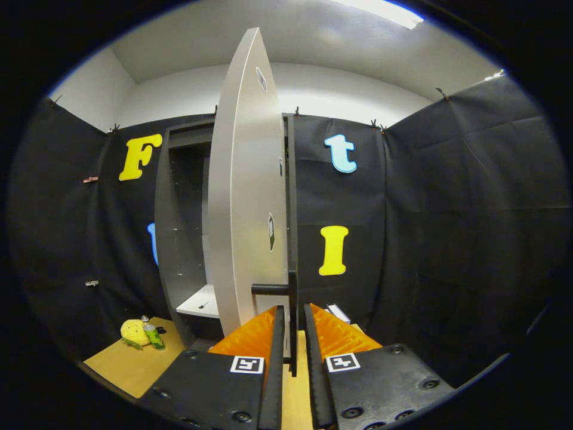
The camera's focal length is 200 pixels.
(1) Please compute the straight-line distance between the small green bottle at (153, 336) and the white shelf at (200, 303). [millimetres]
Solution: 328 millimetres
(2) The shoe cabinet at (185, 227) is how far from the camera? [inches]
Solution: 23.5 inches
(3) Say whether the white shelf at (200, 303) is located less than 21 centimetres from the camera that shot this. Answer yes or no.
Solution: no
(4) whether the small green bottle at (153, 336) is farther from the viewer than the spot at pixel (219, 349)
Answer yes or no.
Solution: yes
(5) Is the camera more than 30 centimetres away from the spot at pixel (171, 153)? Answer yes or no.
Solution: yes
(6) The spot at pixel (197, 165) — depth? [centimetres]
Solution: 68.6 centimetres
